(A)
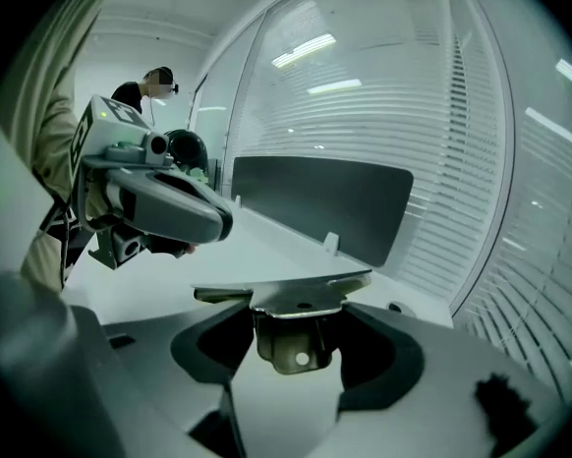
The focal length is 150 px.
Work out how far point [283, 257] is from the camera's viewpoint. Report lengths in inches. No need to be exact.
about 14 in
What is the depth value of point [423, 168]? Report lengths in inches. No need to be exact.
about 10 in
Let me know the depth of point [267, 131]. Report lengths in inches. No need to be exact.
about 23 in
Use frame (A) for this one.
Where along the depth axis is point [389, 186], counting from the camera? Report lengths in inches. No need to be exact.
about 11 in
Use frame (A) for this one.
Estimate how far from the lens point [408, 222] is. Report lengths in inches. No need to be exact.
about 12 in
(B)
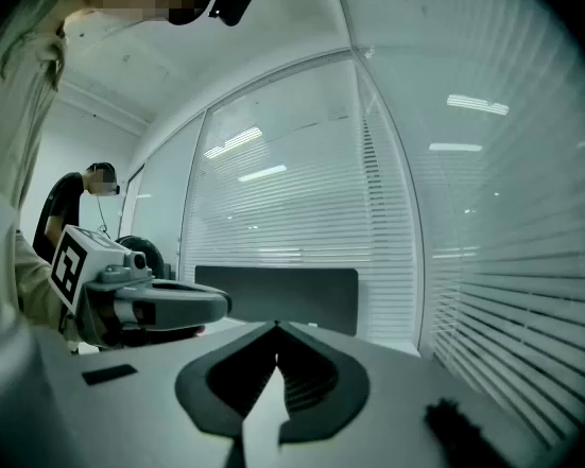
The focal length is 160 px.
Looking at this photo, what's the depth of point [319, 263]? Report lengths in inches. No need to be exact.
about 24 in
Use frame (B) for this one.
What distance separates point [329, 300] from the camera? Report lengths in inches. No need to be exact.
about 20 in
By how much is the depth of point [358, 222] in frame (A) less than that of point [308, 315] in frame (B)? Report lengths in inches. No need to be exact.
7 in
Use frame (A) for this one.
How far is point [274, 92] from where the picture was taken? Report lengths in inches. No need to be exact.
about 21 in
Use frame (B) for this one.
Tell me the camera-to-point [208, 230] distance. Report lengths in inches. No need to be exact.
about 32 in
